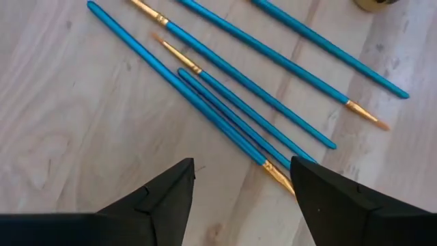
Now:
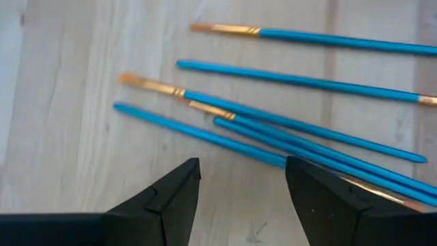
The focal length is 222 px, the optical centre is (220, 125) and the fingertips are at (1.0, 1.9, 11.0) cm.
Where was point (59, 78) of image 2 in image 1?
out of view
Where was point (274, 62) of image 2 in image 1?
[256, 30]
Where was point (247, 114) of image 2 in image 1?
[218, 65]
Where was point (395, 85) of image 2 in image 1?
[337, 86]
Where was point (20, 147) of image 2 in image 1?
out of view
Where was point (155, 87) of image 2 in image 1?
[137, 4]
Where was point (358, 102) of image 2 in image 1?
[307, 89]
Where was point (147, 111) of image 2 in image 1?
[121, 25]
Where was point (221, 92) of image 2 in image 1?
[202, 36]
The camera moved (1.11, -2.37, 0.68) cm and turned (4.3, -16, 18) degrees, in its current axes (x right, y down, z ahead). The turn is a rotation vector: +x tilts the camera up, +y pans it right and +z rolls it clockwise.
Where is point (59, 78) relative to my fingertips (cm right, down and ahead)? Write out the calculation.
Same point in image 1: out of view, so can't triangulate
Estimated depth ≈ 13.9 cm
Right of the camera = (x − centre x) × depth ÷ focal length = (59 − 220) × 13.9 ÷ 222 = -10.1 cm
Down from the camera = (y − centre y) × depth ÷ focal length = (78 − 125) × 13.9 ÷ 222 = -2.9 cm
Offset = (right, down, depth) − fingertips = (-10.1, -2.9, 13.9) − (1.0, 1.9, 11.0) = (-11.1, -4.8, 2.9) cm
Would closing now pinch that exact spot? no
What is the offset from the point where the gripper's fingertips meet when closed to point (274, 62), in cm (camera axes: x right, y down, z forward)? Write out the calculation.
Same point in image 1: (256, 30)
Lens distortion: small
Without the rotation = (256, 30) rotated by (-4.3, 16, -18) degrees = (290, 27)
Parallax in y = 27 − 62 = -35 px
Pixels from centre = 27 − 125 = -98 px
Depth = (focal length × move down − pixels from centre × move ahead) ÷ parallax = (222 × (-2.37) − (-98) × 0.68) ÷ (-35) = (-526.14 − (-66.64)) ÷ (-35) = -459.5 ÷ (-35) = 13.1 cm
Right of the camera = (x − centre x) × depth ÷ focal length = (274 − 220) × 13.1 ÷ 222 = 3.2 cm
Down from the camera = (y − centre y) × depth ÷ focal length = (62 − 125) × 13.1 ÷ 222 = -3.7 cm
Offset = (right, down, depth) − fingertips = (3.2, -3.7, 13.1) − (1.0, 1.9, 11.0) = (2.2, -5.6, 2.1) cm
Would closing now pinch that exact spot? no
